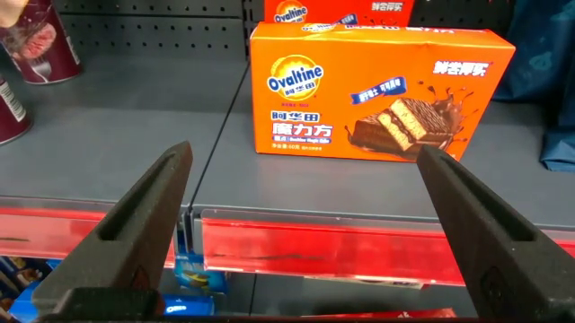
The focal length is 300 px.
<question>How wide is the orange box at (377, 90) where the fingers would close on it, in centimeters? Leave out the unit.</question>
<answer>11.2</answer>
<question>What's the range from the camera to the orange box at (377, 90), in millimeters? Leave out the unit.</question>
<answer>236</answer>
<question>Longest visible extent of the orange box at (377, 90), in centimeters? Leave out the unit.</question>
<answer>18.8</answer>
